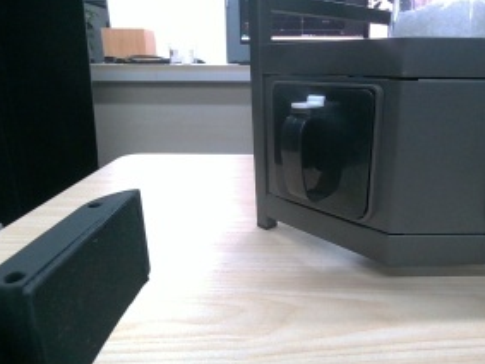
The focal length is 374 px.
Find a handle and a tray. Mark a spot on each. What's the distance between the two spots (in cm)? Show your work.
Handle: at (314, 152), depth ≈ 23.1 cm
Tray: at (440, 162), depth ≈ 21.1 cm
Difference in the image plane ≈ 7.1 cm
Depth difference = 23.1 - 21.1 = 2.0 cm
Straight-line distance = √(difference in the image plane² + depth difference²) = √(7.1² + 2.0²) = 7.4 cm
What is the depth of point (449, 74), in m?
0.197
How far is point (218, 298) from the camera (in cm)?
22.4
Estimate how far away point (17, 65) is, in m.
1.244
